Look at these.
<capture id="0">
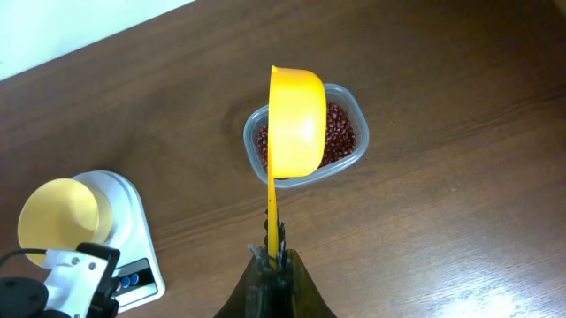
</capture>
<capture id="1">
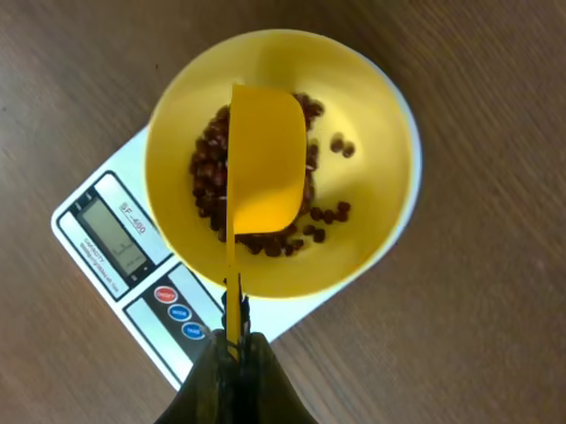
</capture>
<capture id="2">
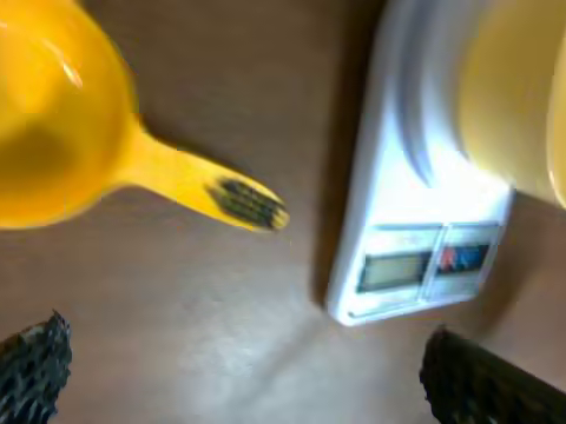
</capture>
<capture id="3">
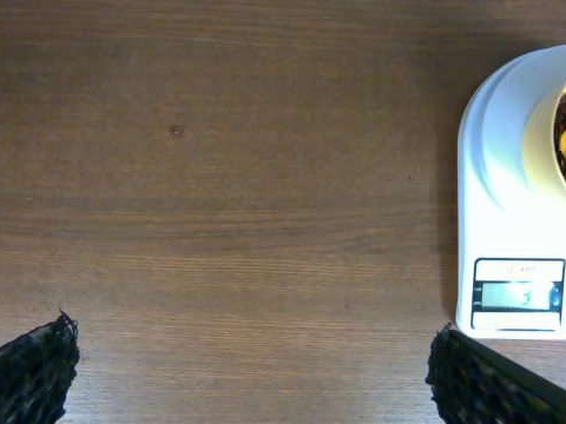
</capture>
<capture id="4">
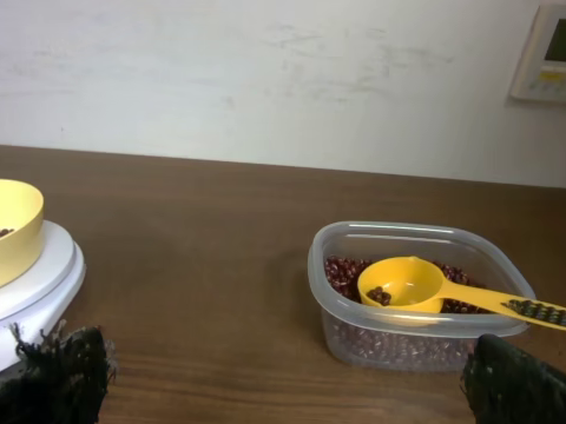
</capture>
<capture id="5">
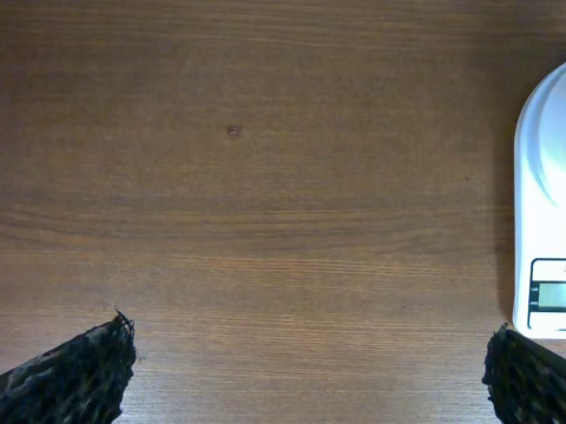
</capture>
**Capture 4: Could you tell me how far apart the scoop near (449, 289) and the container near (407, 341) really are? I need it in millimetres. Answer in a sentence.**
The Euclidean distance from the scoop near (449, 289) to the container near (407, 341) measures 49 mm.

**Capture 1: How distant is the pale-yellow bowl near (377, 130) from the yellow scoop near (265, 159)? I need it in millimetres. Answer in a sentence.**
The vector from the yellow scoop near (265, 159) to the pale-yellow bowl near (377, 130) has a length of 76 mm.

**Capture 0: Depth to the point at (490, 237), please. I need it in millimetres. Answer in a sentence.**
The camera is separated from the point at (490, 237) by 396 mm.

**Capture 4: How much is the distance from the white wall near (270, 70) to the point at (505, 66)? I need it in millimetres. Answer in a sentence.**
The point at (505, 66) lies at a distance from the white wall near (270, 70) of about 339 mm.

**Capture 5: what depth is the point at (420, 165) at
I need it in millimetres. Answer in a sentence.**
The camera sees the point at (420, 165) at a depth of 305 mm.

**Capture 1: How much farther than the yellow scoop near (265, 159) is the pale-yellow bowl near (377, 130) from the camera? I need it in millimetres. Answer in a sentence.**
Along the optical axis, the pale-yellow bowl near (377, 130) lies beyond the yellow scoop near (265, 159) by 52 mm.

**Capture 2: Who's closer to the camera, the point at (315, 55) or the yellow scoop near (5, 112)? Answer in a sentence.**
The nearer to the camera, of the point at (315, 55) and the yellow scoop near (5, 112), is the yellow scoop near (5, 112).

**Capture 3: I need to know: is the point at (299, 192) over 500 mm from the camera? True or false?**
False.

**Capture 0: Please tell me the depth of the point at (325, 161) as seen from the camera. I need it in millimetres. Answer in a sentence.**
The depth of the point at (325, 161) is 408 mm.

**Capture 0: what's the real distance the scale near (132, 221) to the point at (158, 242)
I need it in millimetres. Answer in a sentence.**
The vector from the scale near (132, 221) to the point at (158, 242) has a length of 51 mm.

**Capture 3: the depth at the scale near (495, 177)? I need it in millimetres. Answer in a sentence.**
The estimated depth of the scale near (495, 177) from the camera is 285 mm.

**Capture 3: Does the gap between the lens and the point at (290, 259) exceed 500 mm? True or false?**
False.

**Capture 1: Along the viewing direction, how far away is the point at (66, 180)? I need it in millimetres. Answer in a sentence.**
Relative to the camera, the point at (66, 180) sits at a depth of 253 mm.

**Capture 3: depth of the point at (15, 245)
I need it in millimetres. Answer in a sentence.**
The point at (15, 245) has a depth from the camera of 300 mm.

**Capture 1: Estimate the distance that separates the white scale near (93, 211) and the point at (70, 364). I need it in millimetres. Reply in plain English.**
Straight-line distance, the white scale near (93, 211) to the point at (70, 364): 115 mm.

